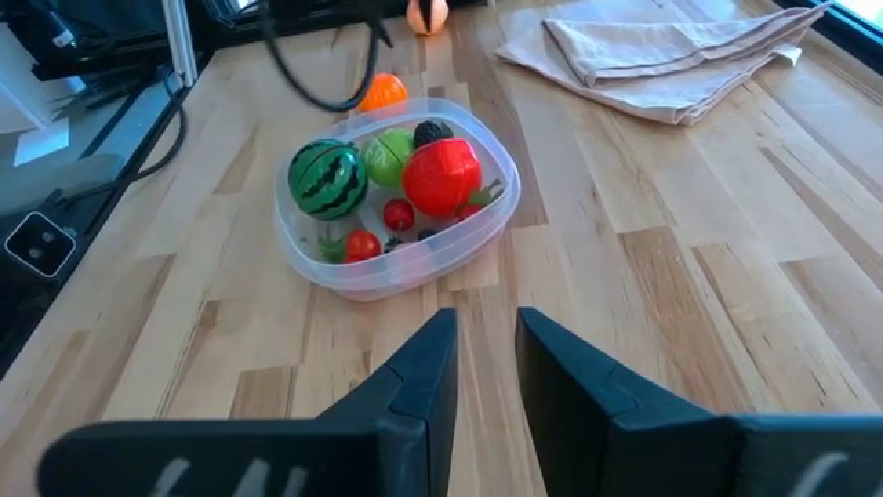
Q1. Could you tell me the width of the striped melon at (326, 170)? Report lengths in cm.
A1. ~5.2cm

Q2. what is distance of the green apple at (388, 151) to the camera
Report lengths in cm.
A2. ~32.8cm

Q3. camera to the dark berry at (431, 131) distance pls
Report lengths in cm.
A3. ~33.4cm

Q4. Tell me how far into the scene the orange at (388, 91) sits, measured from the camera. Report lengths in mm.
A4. ~437mm

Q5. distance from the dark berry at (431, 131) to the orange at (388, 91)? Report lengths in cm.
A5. ~13.1cm

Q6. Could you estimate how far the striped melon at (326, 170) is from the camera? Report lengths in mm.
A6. ~307mm

